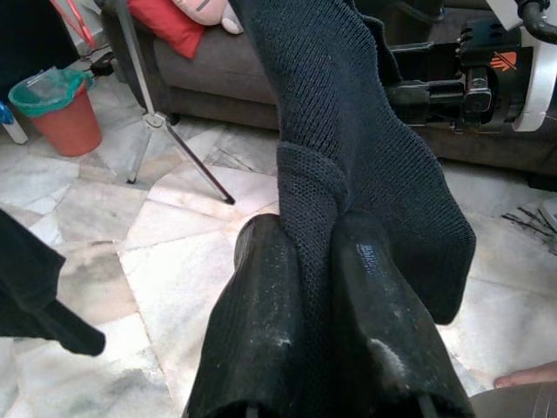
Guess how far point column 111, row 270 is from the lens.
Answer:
1.055 meters
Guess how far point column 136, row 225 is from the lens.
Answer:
1.167 meters
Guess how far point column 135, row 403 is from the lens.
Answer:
0.817 meters
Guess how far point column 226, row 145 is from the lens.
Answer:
1.440 meters
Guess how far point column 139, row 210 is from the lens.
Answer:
1.211 meters
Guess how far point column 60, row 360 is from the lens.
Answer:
0.888 meters
